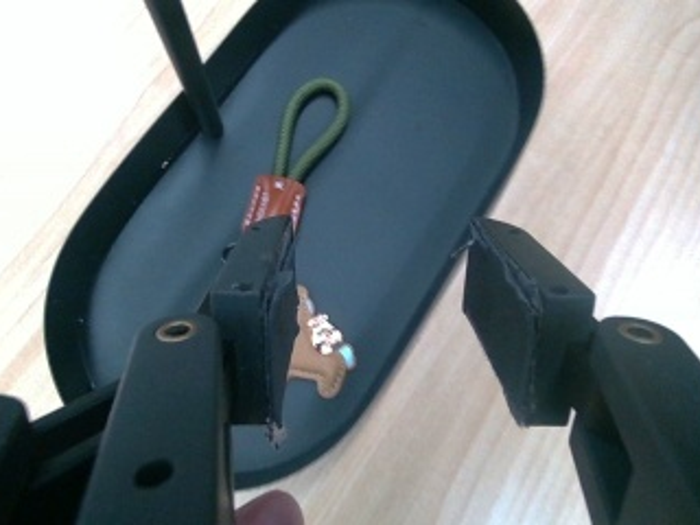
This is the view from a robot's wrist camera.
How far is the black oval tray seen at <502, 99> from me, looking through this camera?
Roughly 0.271 m from the viewpoint.
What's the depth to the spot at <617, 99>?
The camera is 0.274 m from the spot at <617, 99>.
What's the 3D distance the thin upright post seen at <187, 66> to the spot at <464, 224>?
Roughly 0.154 m in a straight line.
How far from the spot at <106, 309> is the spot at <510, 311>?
0.209 m or so.
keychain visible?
Yep
